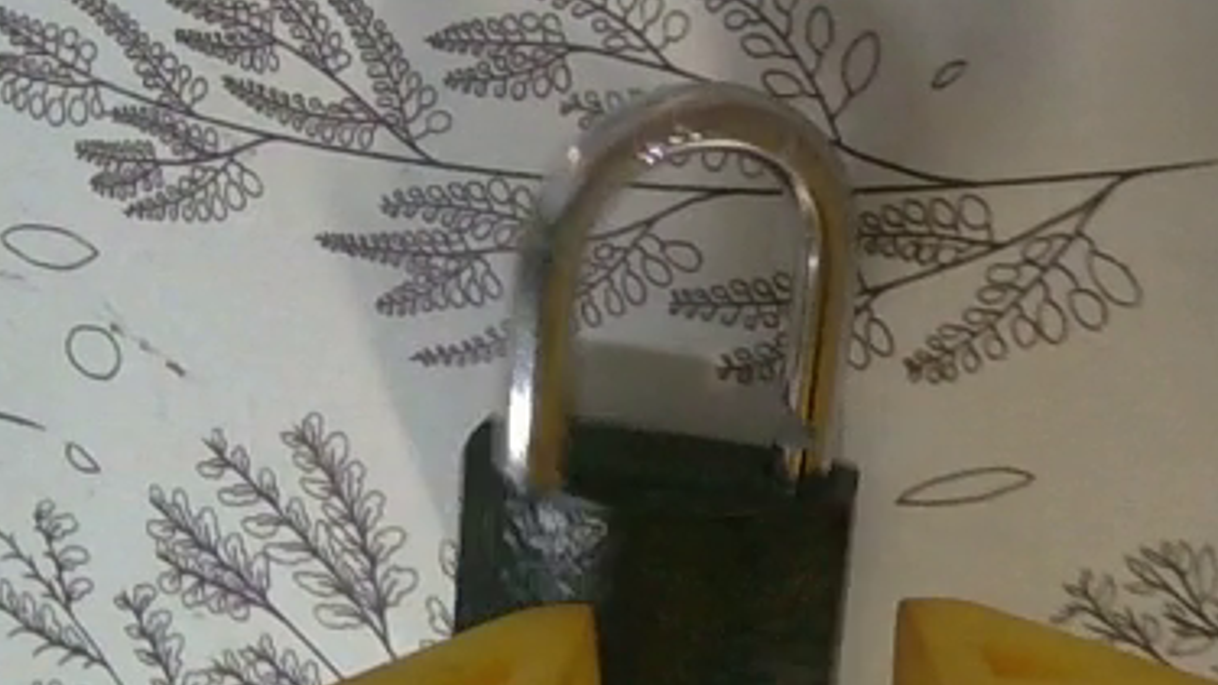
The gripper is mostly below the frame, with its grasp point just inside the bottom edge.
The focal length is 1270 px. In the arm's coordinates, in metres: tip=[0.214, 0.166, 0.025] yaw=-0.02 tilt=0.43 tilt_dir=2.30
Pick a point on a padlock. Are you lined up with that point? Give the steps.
Padlock: at (699, 543)
Where the gripper would land: (761, 647)
Error right in the picture ≈ -0.004 m
Error up in the picture ≈ 0.009 m
Picture right, in the arm's axes = (cos(yaw), sin(yaw)) = (cos(-0.02), sin(-0.02)) = (1.000, -0.020)
Picture up, in the arm's axes = (-sin(yaw), cos(yaw)) = (0.020, 1.000)
Move = error right × picture right + error up × picture up = -0.004 × (1.000, -0.020) + 0.009 × (0.020, 1.000) = (-0.004, 0.009) m
Target = tip + move = (0.214, 0.166) + (-0.004, 0.009) = (0.210, 0.175) m
Length of the move = √((-0.004)² + 0.009²) = 0.010 m
Lined up (within 0.02 m)? 0.010 < 0.02, so yes
